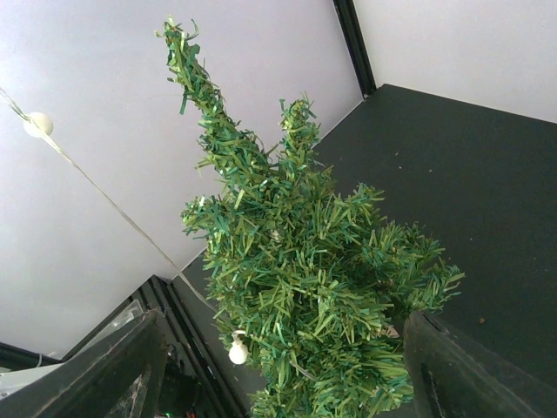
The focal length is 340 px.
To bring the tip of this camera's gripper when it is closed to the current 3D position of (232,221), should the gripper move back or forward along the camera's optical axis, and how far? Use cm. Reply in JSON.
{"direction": "forward", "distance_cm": 11.2}

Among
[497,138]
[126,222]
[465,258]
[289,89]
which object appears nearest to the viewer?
[465,258]

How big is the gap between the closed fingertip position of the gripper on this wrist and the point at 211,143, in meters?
0.121

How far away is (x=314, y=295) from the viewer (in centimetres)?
22.4

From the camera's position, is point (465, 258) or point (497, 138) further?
point (497, 138)

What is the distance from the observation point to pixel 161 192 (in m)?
0.727

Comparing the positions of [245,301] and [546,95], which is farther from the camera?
[546,95]

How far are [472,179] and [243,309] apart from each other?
1.731 ft

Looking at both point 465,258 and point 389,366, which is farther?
point 465,258

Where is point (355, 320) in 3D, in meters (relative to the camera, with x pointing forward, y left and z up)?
(0.222, -0.053, -0.072)

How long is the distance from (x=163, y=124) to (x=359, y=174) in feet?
1.348

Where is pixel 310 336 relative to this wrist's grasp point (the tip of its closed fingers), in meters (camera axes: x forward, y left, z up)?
(0.115, -0.019, -0.045)

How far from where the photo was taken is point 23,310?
67.8cm

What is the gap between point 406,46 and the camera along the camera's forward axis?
725mm

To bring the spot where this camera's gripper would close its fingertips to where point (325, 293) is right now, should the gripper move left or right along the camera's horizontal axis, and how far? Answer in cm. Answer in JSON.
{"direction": "right", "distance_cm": 2.7}

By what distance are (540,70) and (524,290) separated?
0.355 meters

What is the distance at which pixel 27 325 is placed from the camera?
2.286ft

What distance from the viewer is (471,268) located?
507 mm

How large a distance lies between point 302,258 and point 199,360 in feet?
1.606

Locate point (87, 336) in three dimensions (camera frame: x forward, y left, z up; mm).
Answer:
(782, 435, -293)

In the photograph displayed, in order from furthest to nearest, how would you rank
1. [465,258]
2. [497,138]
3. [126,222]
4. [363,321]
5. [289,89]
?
[289,89]
[126,222]
[497,138]
[465,258]
[363,321]

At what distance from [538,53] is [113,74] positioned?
2.262ft

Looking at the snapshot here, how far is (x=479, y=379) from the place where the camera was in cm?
5.9

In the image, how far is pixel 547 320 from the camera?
428 mm

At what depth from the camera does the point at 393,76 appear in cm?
82.3

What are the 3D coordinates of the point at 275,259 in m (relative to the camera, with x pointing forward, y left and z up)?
(0.237, 0.000, -0.035)

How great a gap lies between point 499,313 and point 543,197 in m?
0.204
